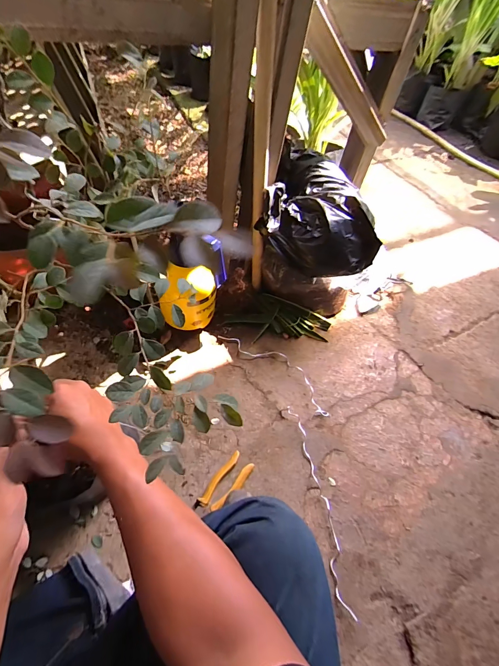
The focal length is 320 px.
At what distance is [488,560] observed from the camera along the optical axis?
0.536 metres

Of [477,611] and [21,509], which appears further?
[477,611]

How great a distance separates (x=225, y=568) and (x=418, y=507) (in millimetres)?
455

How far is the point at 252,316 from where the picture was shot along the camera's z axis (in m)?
0.812

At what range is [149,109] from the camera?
150.2 centimetres

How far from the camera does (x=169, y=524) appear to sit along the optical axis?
0.316 meters

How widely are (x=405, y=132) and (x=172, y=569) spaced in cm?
192.7

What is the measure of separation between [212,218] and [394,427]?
0.657 m

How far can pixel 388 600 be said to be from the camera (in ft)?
1.675

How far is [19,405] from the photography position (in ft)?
0.668

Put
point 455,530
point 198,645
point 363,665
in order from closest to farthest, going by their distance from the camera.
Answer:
point 198,645 → point 363,665 → point 455,530

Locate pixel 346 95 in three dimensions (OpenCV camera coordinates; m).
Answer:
(0.190, -0.462, 0.617)

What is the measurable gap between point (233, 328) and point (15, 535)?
0.563 metres

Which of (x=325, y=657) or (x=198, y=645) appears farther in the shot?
(x=325, y=657)

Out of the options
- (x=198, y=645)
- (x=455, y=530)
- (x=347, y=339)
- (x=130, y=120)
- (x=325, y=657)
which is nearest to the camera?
(x=198, y=645)

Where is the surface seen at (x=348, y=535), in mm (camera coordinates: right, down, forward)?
(173, 354, 552)

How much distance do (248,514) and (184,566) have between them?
9.2 cm

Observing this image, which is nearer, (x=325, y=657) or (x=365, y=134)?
(x=325, y=657)

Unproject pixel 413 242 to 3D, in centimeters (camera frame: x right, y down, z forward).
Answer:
(54.1, -30.0, 104.5)

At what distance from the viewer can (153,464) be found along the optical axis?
26.3 centimetres

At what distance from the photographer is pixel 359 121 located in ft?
2.216

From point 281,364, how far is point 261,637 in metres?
0.520

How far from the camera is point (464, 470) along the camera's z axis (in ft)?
2.045
